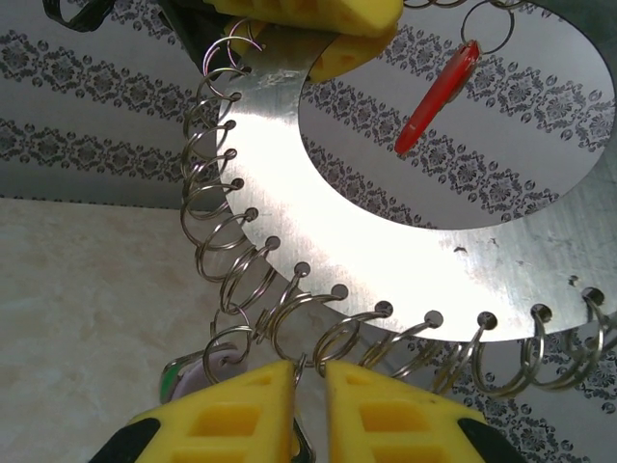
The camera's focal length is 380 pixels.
(1) Along the viewing direction, how far away is pixel <403, 221>? Tell me briefly.
Solution: Roughly 682 millimetres from the viewpoint.
(2) Which is at a greater distance from the camera, pixel <307, 137> or pixel <301, 14>? Tell me briefly.
Solution: Looks like pixel <307, 137>.
(3) What distance is pixel <143, 449> from the camera at? Answer in a sentence.
Solution: The depth is 57 millimetres.
(4) How far back from the lens is pixel <21, 59>? Tell me briefly.
Solution: Close to 556 millimetres.
(5) dist pixel <544, 228> to pixel <307, 137>? Tell me briefly.
Solution: About 783 millimetres.
(6) Say the depth of pixel <167, 180>. Tell me briefly.
Solution: Estimated at 820 millimetres.
